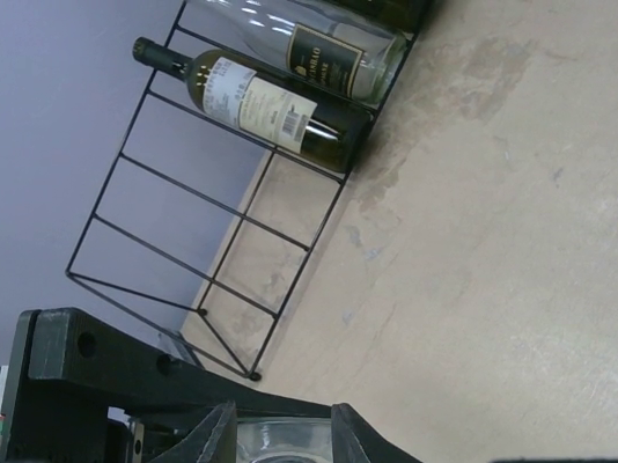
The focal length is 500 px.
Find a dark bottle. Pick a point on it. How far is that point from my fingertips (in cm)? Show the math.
Where the fingertips would meet: at (284, 408), depth ~ 14.6 cm
Dark bottle: at (254, 98), depth ~ 54.2 cm
Ahead = object depth - fingertip depth = 54.2 - 14.6 = 39.6 cm
Right of the fingertips ~ -3.9 cm
Down from the fingertips ~ -23.6 cm
Straight-line distance = sqrt(ahead**2 + right**2 + down**2) = sqrt(39.6**2 + (-3.9)**2 + (-23.6)**2) = 46.3 cm
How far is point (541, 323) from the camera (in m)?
0.36
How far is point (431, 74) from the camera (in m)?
0.54
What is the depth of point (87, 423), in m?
0.18
